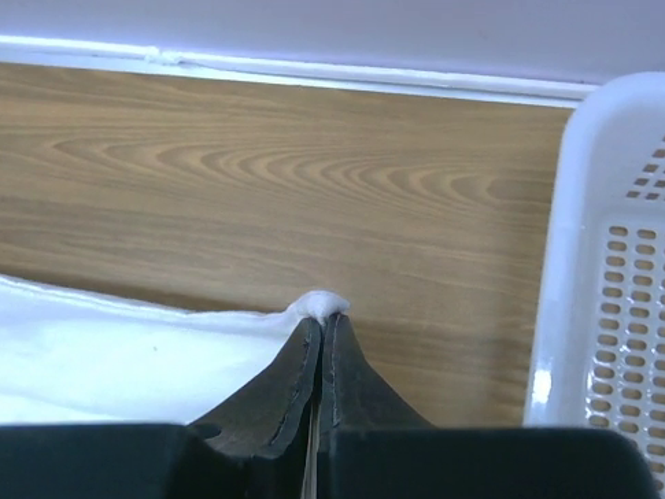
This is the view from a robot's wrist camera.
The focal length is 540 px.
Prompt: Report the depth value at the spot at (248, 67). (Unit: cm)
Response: 40 cm

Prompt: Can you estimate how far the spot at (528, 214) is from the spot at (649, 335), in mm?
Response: 99 mm

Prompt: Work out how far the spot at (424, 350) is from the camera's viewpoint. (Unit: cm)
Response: 34 cm

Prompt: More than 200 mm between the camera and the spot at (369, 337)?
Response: yep

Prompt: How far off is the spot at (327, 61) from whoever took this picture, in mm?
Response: 389 mm

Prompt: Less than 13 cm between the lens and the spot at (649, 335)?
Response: nope

